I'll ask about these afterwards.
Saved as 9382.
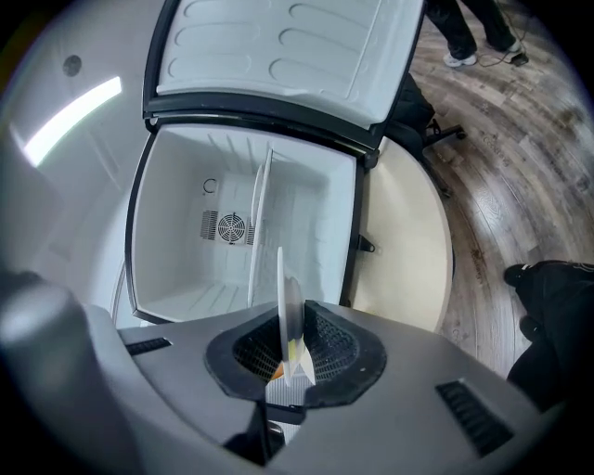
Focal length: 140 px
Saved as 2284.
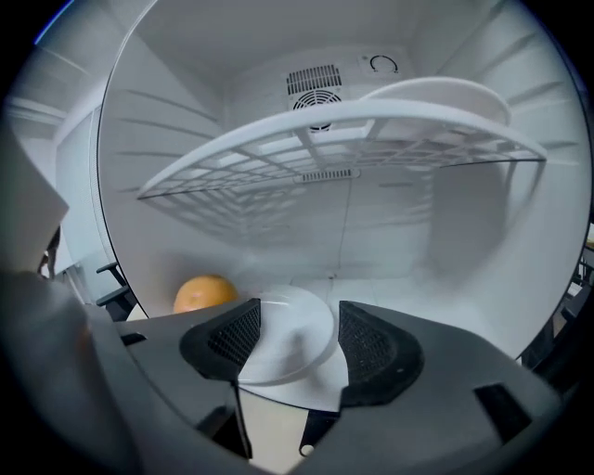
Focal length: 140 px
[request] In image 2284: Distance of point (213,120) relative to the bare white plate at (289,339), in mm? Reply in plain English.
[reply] Around 337 mm, point to point.
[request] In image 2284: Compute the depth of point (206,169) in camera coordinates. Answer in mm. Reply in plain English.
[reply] That's 86 mm.
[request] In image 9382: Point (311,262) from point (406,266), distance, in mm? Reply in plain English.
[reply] It's about 261 mm.
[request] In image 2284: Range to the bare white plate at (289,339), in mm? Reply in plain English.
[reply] Looks like 121 mm.
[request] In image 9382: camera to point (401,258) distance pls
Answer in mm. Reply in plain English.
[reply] It's 189 mm away.
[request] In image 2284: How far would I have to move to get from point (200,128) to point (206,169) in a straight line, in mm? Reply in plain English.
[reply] Somewhere around 161 mm.
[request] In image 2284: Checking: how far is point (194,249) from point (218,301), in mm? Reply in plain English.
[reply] About 97 mm apart.
